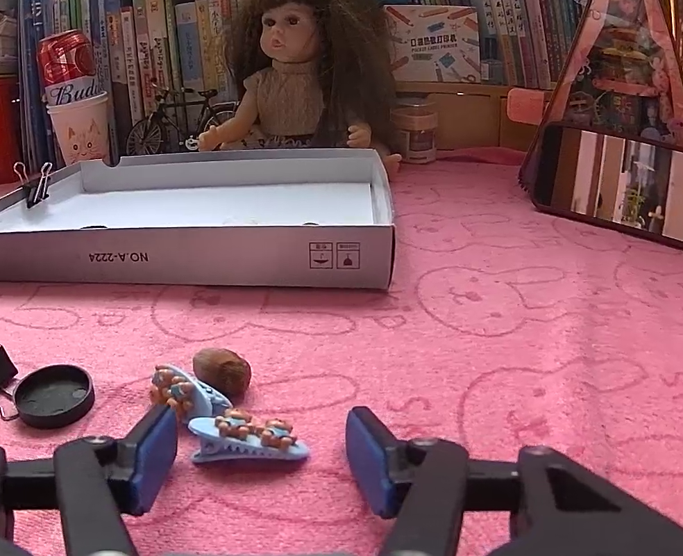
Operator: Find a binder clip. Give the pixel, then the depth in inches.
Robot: 36,183, 15.3 inches
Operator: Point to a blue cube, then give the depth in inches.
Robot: not in the image
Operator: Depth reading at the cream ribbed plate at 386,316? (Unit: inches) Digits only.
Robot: not in frame
